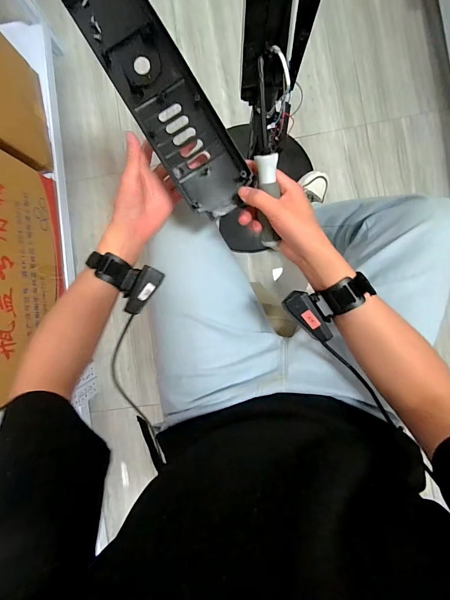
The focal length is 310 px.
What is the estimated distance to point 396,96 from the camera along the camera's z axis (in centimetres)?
107.7

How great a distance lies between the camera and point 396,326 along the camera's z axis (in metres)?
0.37

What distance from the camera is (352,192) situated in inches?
41.44

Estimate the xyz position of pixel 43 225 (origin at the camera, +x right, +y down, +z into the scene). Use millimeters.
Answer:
(-498, -206, 807)

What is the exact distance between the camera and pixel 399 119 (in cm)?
106.4

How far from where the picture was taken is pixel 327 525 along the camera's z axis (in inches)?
15.38

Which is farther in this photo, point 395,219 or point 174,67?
point 395,219

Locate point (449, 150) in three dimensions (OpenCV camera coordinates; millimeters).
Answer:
(743, -502, 1069)

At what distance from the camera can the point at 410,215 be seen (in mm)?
525

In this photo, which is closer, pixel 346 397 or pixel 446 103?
pixel 346 397

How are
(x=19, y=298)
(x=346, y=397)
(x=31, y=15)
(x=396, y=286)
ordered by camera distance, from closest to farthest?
(x=346, y=397), (x=396, y=286), (x=19, y=298), (x=31, y=15)

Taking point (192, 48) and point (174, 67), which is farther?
point (192, 48)

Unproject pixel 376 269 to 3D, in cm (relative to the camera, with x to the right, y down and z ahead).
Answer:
(24.6, -5.3, 53.0)

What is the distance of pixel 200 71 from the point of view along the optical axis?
3.426ft

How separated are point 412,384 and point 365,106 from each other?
1.07 meters

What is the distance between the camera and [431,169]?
3.511 ft

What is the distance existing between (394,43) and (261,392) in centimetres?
134.3

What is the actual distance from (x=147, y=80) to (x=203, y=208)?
0.18m

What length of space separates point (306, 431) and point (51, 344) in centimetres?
33.8

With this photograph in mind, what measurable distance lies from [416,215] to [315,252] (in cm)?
25.5

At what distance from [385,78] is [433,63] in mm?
173

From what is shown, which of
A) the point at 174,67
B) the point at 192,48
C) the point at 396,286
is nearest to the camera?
the point at 174,67

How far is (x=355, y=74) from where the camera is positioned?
1.08m
